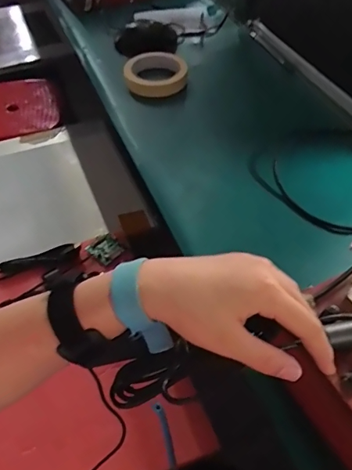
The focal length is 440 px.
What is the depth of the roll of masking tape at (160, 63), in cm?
71.6
